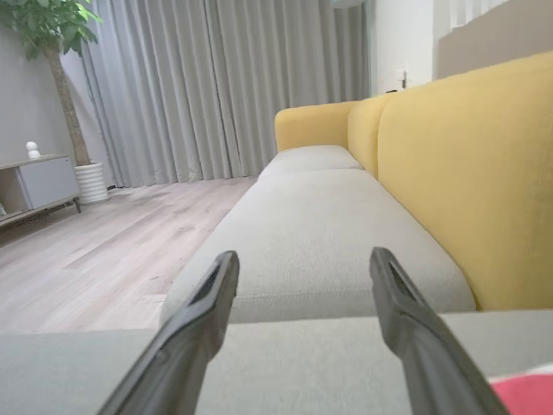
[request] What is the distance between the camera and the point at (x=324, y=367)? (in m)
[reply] 0.30
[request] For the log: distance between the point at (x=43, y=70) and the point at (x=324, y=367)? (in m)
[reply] 3.79
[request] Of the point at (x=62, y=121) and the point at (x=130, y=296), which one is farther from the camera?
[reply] point at (x=62, y=121)
